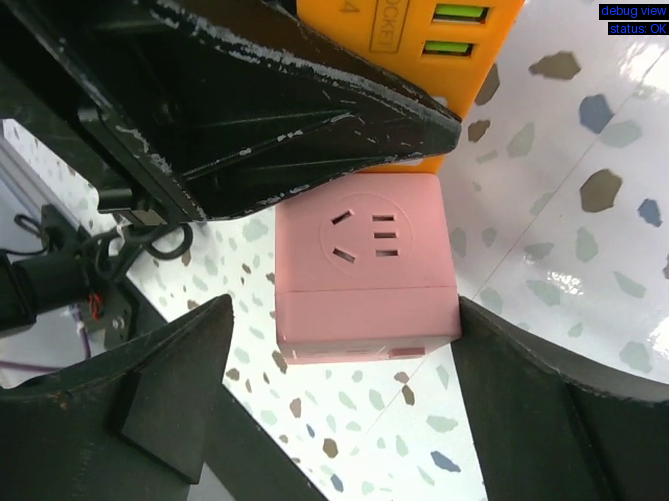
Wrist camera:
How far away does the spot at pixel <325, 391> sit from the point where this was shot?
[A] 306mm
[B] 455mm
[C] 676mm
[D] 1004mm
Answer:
A
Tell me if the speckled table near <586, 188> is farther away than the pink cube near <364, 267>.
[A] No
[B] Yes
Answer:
B
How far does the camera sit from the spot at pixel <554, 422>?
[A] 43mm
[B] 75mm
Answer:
B
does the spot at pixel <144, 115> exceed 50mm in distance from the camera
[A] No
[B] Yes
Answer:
B
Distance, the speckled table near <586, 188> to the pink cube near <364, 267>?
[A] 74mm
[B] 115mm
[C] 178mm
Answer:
B
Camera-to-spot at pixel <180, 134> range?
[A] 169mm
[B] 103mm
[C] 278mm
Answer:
B
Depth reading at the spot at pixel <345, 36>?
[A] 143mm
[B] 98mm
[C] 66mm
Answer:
B
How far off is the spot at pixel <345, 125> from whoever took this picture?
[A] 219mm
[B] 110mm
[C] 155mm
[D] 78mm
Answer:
B
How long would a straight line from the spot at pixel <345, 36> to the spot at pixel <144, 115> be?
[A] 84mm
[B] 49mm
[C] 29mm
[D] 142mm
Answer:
B
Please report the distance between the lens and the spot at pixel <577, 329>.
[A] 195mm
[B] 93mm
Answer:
A
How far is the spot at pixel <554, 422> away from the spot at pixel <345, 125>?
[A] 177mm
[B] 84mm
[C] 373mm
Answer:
B
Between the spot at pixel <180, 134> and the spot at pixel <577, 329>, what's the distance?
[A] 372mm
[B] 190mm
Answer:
B
